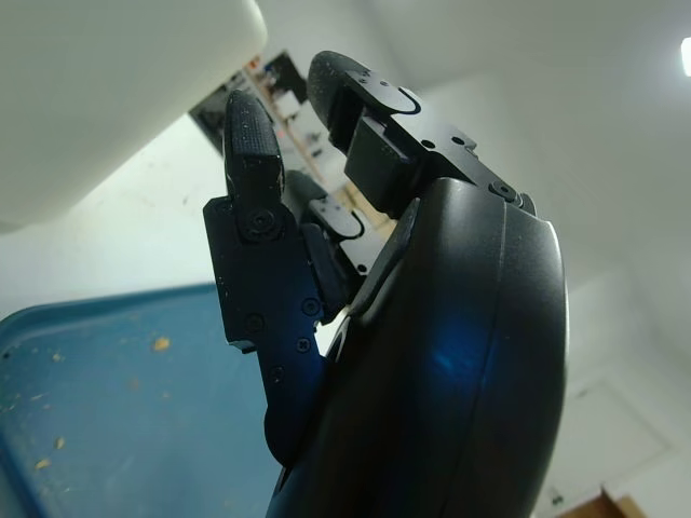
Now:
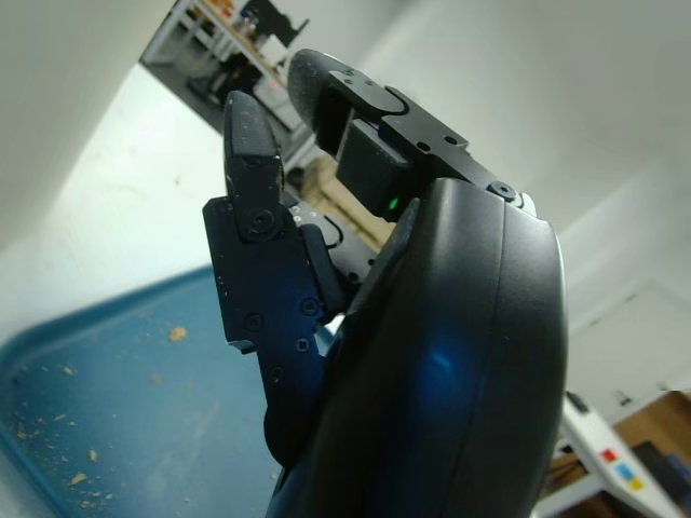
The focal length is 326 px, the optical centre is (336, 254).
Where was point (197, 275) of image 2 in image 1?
[188, 291]
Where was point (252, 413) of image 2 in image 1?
[216, 437]
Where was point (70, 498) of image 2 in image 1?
[34, 482]
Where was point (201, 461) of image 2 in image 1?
[161, 474]
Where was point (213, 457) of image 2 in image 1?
[173, 472]
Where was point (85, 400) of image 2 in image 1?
[65, 389]
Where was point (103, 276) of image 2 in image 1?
[102, 274]
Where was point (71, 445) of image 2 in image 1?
[44, 429]
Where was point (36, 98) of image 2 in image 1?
[106, 108]
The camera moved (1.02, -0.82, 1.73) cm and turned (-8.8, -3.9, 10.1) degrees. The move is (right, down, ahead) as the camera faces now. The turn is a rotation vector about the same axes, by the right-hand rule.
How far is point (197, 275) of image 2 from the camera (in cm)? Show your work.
Match in image 1: (188, 291)
Lens distortion: small
Corrected for the turn = (188, 291) rotated by (8.8, 3.9, -10.1) degrees = (219, 263)
Shift in x = 219 − 197 = 22 px
Pixels from centre = 219 − 336 = -117 px
Depth = (focal length × move right − pixels from centre × move ahead) / shift = (326 × 1.02 − (-117) × 1.73) / 22 = (332.52 − (-202.41)) / 22 = 534.93 / 22 = 24.3 cm
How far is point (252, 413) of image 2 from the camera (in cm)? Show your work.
Match in image 1: (216, 437)
Lens distortion: small
Corrected for the turn = (216, 437) rotated by (8.8, 3.9, -10.1) degrees = (275, 388)
Shift in y = 388 − 413 = -25 px
Pixels from centre = 388 − 254 = 134 px
Depth = (focal length × move down − pixels from centre × move ahead) / shift = (326 × (-0.82) − 134 × 1.73) / (-25) = (-267.32 − 231.82) / (-25) = -499.14 / (-25) = 20.0 cm
